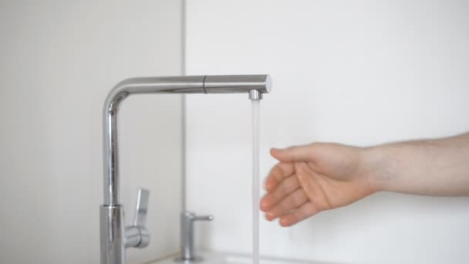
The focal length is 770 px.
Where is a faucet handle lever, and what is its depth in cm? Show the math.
Position in the image: (141, 208)
Edges: (139, 226), (143, 188)
Apparent span = sqrt((143 - 139)**2 + (226 - 188)**2) = 38 px
Real span ~ 6.0 cm
Depth = focal length * real span / apparent span = 770 * 6.0 / 38 = 121.6 cm
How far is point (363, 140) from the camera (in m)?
1.410
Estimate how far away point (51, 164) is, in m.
1.231
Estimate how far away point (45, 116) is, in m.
1.223
